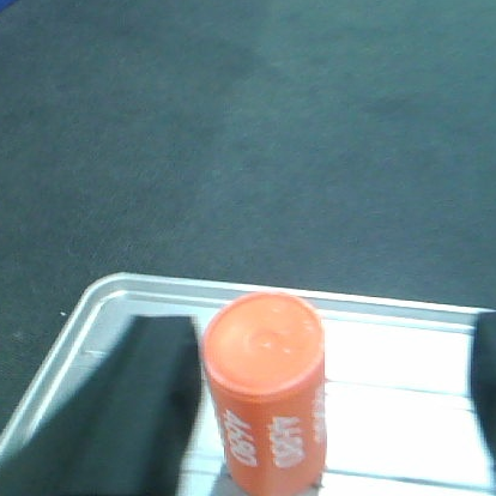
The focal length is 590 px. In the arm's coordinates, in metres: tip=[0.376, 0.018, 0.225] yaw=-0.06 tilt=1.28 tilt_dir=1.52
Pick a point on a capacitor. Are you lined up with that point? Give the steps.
Capacitor: pixel (266, 395)
Where the gripper would land, going straight down: below the image
Offset right in the image ≈ -0.021 m
Offset up in the image ≈ 0.039 m
Image right, in the arm's axes = (cos(yaw), sin(yaw)) = (cos(-0.06), sin(-0.06)) = (0.998, -0.060)
Image up, in the arm's axes = (-sin(yaw), cos(yaw)) = (0.060, 0.998)
Move = offset right * image right + offset up * image up = -0.021 * (0.998, -0.060) + 0.039 * (0.060, 0.998) = (-0.019, 0.040) m
Goal = tip + move = (0.376, 0.018) + (-0.019, 0.040) = (0.357, 0.058) m
Distance to move = sqrt((-0.019)^2 + 0.040^2) = 0.044 m
Lined up (within 0.02 m)? 0.044 >= 0.02, so no
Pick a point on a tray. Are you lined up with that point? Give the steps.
Tray: pixel (424, 366)
Where the gripper would land, going straight down: below the image
Offset right in the image ≈ 0.047 m
Offset up in the image ≈ 0.104 m
Image right, in the arm's axes = (cos(yaw), sin(yaw)) = (cos(-0.06), sin(-0.06)) = (0.998, -0.060)
Image up, in the arm's axes = (-sin(yaw), cos(yaw)) = (0.060, 0.998)
Move = offset right * image right + offset up * image up = 0.047 * (0.998, -0.060) + 0.104 * (0.060, 0.998) = (0.053, 0.101) m
Goal = tip + move = (0.376, 0.018) + (0.053, 0.101) = (0.429, 0.119) m
Distance to move = sqrt(0.053^2 + 0.101^2) = 0.114 m
Lined up (within 0.02 m)? 0.114 >= 0.02, so no
